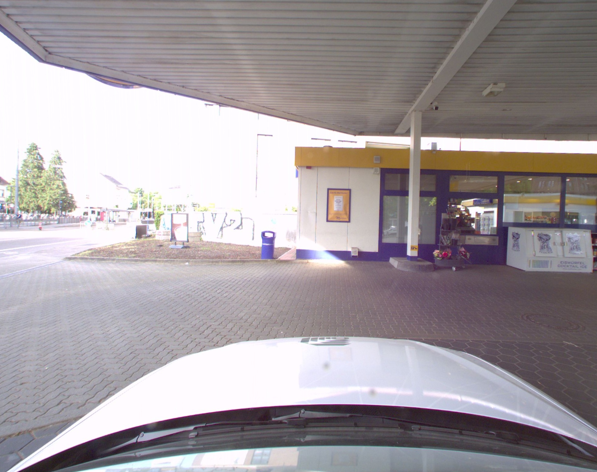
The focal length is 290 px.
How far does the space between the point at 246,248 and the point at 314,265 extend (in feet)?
19.7

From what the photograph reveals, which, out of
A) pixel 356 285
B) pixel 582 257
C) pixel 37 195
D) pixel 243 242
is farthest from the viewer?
pixel 37 195

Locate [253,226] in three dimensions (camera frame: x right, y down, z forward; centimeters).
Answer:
(-236, -54, 1605)

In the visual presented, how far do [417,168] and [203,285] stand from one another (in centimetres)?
636

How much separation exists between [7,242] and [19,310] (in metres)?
18.4

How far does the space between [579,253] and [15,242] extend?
2770 cm

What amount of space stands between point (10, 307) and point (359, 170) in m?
8.51

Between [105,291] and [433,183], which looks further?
[433,183]

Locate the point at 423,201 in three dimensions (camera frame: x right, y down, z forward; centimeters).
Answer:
(400, -109, 903)

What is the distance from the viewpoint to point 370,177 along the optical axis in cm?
913

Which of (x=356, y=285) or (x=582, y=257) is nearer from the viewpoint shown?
(x=356, y=285)

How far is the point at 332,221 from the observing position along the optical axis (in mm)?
9305

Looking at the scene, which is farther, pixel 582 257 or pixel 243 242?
pixel 243 242

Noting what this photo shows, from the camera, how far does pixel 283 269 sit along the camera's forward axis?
8426 mm

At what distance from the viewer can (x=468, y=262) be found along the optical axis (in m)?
8.88

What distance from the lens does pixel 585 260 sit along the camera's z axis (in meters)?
7.64

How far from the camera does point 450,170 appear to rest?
346 inches

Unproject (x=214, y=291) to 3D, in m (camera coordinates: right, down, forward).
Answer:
(-1.70, 1.12, 6.34)

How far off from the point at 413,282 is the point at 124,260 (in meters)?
9.49

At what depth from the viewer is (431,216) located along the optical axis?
355 inches

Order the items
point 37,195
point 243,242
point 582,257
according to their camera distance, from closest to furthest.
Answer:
point 582,257 < point 243,242 < point 37,195

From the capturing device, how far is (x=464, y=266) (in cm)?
809

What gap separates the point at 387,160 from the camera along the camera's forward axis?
892 cm
